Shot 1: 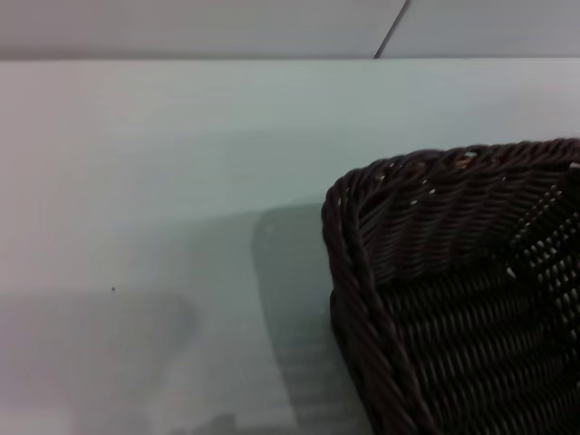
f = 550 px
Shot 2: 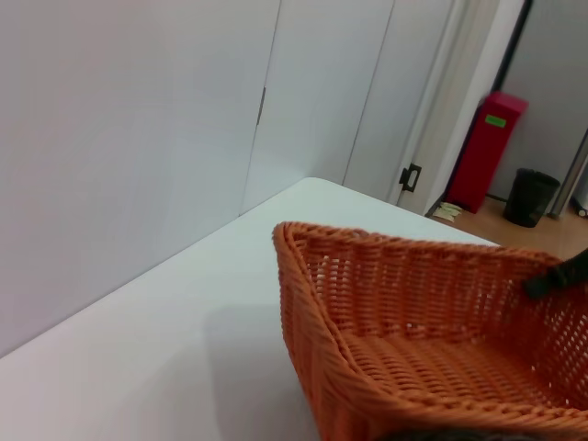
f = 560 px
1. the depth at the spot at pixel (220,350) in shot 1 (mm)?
385mm.
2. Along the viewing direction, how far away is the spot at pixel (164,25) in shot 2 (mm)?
442mm.
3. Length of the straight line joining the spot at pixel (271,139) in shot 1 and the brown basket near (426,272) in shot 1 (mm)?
178mm.
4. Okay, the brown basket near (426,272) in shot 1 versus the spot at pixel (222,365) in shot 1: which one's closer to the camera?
The spot at pixel (222,365) in shot 1.
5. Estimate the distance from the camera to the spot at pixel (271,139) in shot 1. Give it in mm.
496mm.
